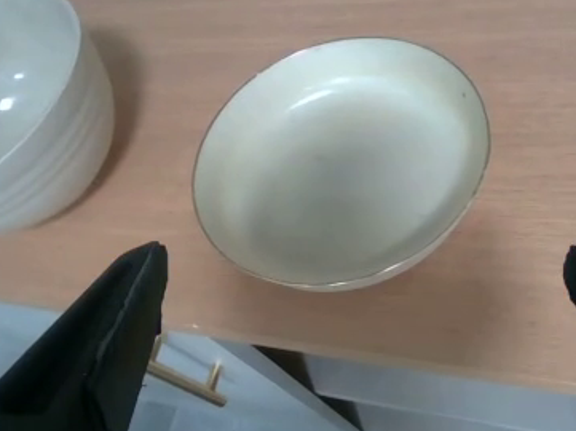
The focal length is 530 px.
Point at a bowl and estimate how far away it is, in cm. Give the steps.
Location: (342, 160)
Edges: (195, 164), (485, 164)
Size in the image = 485 - 195 = 290 px
True size ≈ 13.3 cm
Distance = focal length * true size / size in the image = 530 * 13.3 / 290 = 24.3 cm
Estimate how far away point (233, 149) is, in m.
0.261
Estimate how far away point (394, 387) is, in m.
0.560
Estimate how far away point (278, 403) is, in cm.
59.7
